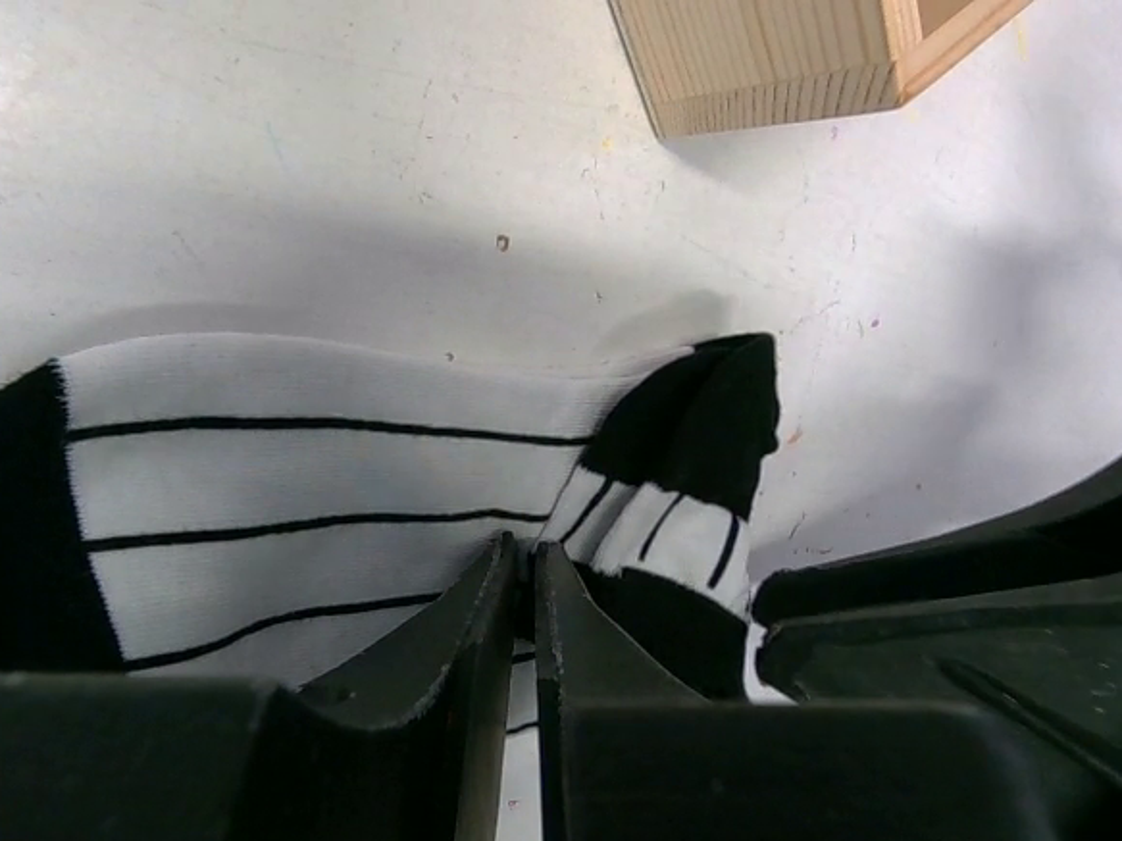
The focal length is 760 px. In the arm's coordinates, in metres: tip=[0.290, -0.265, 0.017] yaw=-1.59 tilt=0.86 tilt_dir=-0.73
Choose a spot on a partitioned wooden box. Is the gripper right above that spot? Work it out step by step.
Partitioned wooden box: pixel (720, 66)
Going straight down, the gripper lands at: (515, 551)
Offset right in the picture ≈ 0.028 m
Offset up in the picture ≈ 0.089 m
Picture right, in the arm's axes = (cos(yaw), sin(yaw)) = (cos(-1.59), sin(-1.59)) = (-0.019, -1.000)
Picture up, in the arm's axes = (-sin(yaw), cos(yaw)) = (1.000, -0.019)
Move = offset right × picture right + offset up × picture up = 0.028 × (-0.019, -1.000) + 0.089 × (1.000, -0.019) = (0.088, -0.030) m
Target = tip + move = (0.290, -0.265) + (0.088, -0.030) = (0.378, -0.295) m
Length of the move = √(0.088² + (-0.030)²) = 0.093 m
Lined up (within 0.02 m)? 0.093 ≥ 0.02, so no
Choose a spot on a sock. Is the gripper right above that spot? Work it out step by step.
Sock: pixel (206, 505)
Going straight down, the gripper lands at: (515, 551)
Offset right in the picture ≈ -0.055 m
Offset up in the picture ≈ 0.020 m
Picture right, in the arm's axes = (cos(yaw), sin(yaw)) = (cos(-1.59), sin(-1.59)) = (-0.019, -1.000)
Picture up, in the arm's axes = (-sin(yaw), cos(yaw)) = (1.000, -0.019)
Move = offset right × picture right + offset up × picture up = -0.055 × (-0.019, -1.000) + 0.020 × (1.000, -0.019) = (0.021, 0.055) m
Target = tip + move = (0.290, -0.265) + (0.021, 0.055) = (0.311, -0.210) m
Length of the move = √(0.021² + 0.055²) = 0.059 m
Lined up (within 0.02 m)? 0.059 ≥ 0.02, so no
